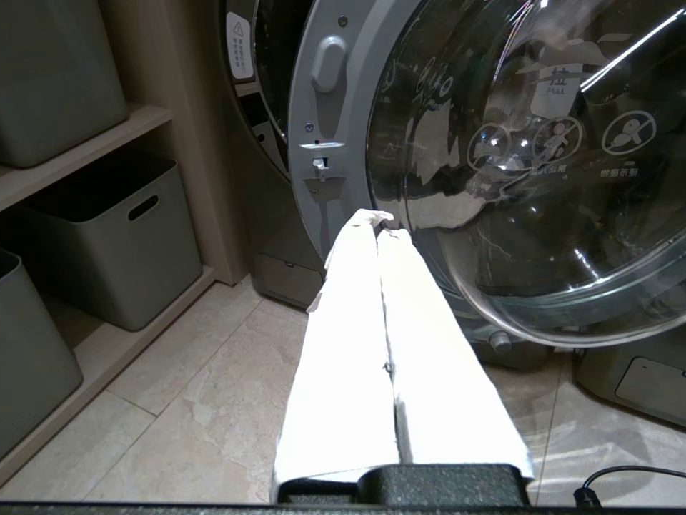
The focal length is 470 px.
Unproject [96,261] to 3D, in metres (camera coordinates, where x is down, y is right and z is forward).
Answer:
(0.008, -0.501, 0.923)

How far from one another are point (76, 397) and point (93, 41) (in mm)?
675

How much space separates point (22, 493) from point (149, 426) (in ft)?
0.76

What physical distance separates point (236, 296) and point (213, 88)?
48.8 cm

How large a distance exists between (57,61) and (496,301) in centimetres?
77.7

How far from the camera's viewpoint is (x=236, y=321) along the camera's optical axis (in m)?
1.09

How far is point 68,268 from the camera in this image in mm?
998

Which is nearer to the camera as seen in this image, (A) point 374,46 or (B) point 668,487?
(A) point 374,46

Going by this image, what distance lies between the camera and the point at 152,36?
2.797 ft

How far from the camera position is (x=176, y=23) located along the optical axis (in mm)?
832

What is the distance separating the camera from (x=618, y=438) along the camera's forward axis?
82.9 centimetres

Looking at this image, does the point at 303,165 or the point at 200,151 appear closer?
the point at 303,165

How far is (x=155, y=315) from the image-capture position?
1.08 metres

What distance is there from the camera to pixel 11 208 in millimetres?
920

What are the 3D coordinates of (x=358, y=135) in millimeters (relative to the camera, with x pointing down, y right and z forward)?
(-116, 14, 442)

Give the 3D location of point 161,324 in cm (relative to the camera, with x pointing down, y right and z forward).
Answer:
(15.7, -42.8, 108.0)

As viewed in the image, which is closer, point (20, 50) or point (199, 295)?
point (20, 50)

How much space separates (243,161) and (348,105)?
0.56 m

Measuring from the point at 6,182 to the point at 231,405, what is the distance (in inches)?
22.23

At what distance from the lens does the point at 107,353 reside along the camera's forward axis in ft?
3.30

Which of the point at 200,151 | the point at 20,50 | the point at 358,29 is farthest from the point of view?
the point at 200,151

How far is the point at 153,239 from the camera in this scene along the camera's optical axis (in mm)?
1009

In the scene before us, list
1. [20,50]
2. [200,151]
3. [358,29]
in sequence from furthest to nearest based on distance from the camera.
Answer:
[200,151]
[20,50]
[358,29]
